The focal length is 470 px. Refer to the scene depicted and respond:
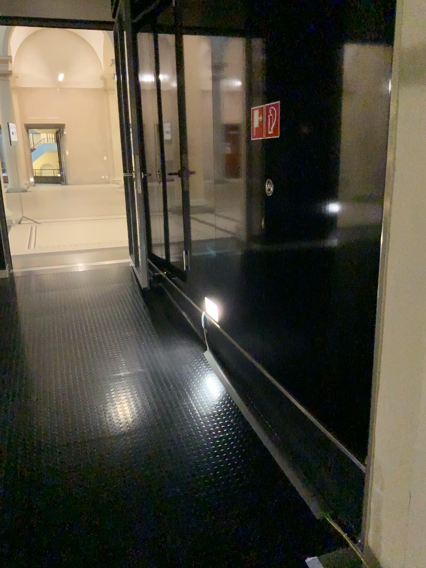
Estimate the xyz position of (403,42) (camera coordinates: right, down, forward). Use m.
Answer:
(0.54, -0.67, 1.34)

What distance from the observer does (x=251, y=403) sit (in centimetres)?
269

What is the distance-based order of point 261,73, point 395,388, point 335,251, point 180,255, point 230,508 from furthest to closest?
point 180,255
point 261,73
point 230,508
point 335,251
point 395,388

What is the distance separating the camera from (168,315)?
4.01 meters

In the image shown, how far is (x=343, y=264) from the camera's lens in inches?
66.0

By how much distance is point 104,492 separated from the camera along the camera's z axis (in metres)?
2.05

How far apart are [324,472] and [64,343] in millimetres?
2163

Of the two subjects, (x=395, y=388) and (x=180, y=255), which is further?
(x=180, y=255)

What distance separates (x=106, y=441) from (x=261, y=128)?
1.70m

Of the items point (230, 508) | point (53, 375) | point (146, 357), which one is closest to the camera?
point (230, 508)

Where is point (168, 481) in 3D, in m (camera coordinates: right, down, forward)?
(-0.19, 0.91, 2.11)

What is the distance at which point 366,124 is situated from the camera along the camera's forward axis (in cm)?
151

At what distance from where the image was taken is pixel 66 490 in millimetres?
2072

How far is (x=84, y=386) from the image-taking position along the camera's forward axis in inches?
113

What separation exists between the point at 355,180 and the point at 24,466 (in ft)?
6.30

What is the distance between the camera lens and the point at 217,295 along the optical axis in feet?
10.8

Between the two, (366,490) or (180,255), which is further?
(180,255)

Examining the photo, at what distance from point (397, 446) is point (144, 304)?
9.92 feet

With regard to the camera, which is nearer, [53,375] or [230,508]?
[230,508]

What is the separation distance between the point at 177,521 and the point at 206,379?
1138 mm

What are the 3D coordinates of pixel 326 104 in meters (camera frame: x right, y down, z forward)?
(0.41, -0.63, 1.72)

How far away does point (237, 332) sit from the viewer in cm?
293

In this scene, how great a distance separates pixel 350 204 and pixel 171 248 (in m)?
3.10
